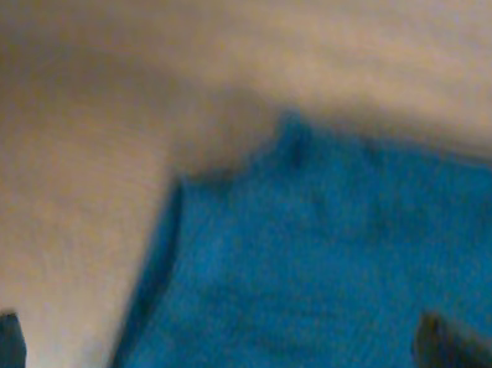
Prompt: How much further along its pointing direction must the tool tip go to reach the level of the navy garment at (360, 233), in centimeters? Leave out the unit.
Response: 13.5

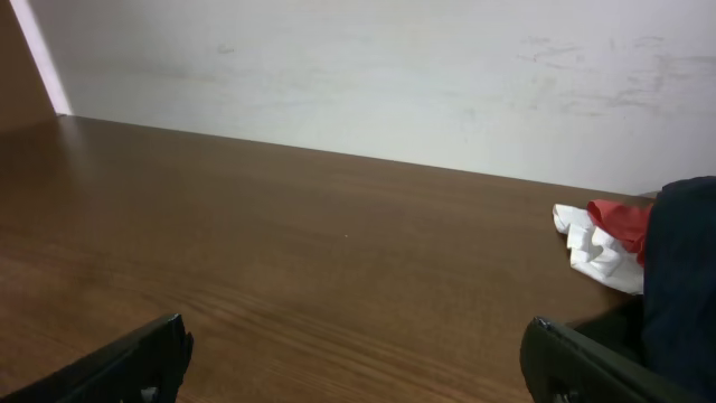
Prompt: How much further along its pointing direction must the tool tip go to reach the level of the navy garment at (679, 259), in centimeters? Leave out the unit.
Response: 19.5

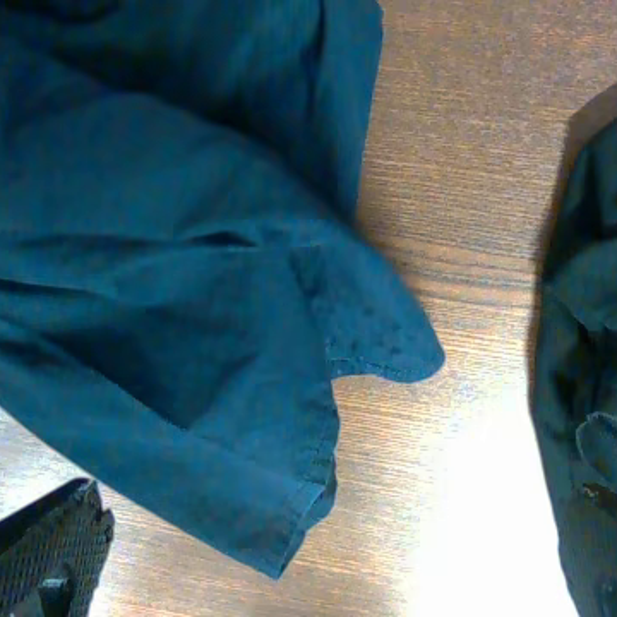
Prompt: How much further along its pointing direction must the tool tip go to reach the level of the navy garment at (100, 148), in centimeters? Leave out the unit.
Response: 19.0

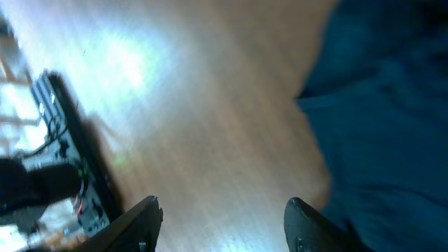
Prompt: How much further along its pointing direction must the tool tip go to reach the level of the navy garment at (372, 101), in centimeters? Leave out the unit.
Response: 8.5

